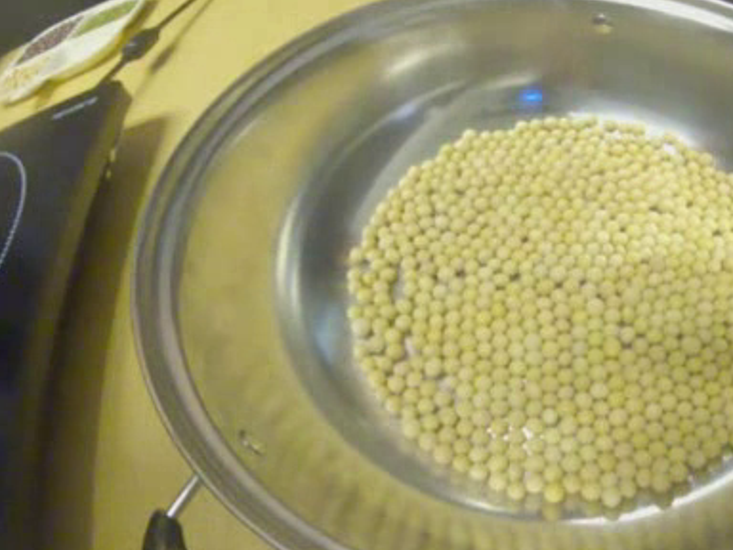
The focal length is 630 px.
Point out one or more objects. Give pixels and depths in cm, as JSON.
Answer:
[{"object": "pot", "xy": [239, 358], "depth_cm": 20.7}]

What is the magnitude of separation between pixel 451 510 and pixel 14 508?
166 mm

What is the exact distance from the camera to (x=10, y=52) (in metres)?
0.623

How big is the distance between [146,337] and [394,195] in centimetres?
14.0

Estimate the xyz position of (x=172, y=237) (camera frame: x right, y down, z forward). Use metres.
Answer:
(-0.070, -0.018, 0.215)

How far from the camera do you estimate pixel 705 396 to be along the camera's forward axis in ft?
0.607

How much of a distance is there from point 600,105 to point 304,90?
136mm

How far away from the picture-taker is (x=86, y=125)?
32.0 centimetres

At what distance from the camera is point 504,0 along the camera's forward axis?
25.4cm

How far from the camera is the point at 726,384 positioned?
0.185m

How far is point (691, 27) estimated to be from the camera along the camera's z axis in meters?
0.221

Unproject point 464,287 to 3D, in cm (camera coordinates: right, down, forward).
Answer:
(3.9, 0.5, 24.2)

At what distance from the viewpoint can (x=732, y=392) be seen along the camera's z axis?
0.183 metres

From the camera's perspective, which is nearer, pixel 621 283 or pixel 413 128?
pixel 621 283

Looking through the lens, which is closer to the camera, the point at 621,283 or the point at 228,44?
the point at 621,283

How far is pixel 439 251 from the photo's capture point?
0.256 meters

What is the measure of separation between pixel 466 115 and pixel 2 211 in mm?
246

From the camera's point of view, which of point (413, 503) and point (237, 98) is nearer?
point (413, 503)
